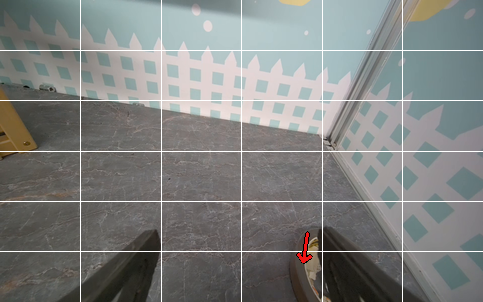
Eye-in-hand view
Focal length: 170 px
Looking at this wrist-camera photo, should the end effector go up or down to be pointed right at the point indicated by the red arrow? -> Shift down, then it points at the point indicated by the red arrow.
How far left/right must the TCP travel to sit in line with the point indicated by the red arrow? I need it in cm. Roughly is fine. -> Roughly 7 cm right for the point indicated by the red arrow.
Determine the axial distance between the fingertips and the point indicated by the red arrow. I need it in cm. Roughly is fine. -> About 5 cm, forward only.
